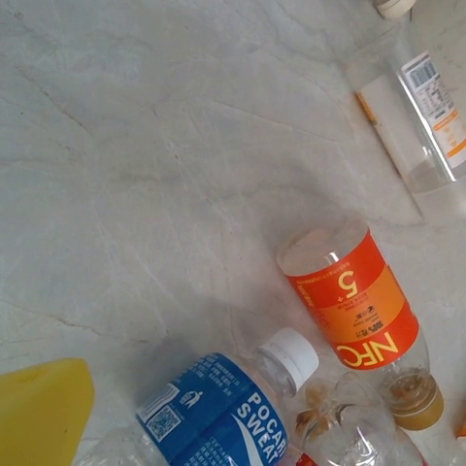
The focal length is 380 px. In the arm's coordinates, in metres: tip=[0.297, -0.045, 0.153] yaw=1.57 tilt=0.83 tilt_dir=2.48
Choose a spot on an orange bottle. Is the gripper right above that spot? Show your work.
Orange bottle: at (357, 310)
Where the gripper would land: (140, 336)
Error right in the picture ≈ 0.104 m
Error up in the picture ≈ 0.013 m
Picture right, in the arm's axes = (cos(yaw), sin(yaw)) = (cos(1.57), sin(1.57)) = (0.001, 1.000)
Picture up, in the arm's axes = (-sin(yaw), cos(yaw)) = (-1.000, 0.001)
Move = error right · picture right + error up · picture up = 0.104 · (0.001, 1.000) + 0.013 · (-1.000, 0.001) = (-0.013, 0.104) m
Target = tip + move = (0.297, -0.045) + (-0.013, 0.104) = (0.284, 0.059) m
Length of the move = √((-0.013)² + 0.104²) = 0.105 m
Lined up (within 0.02 m)? 0.105 ≥ 0.02, so no
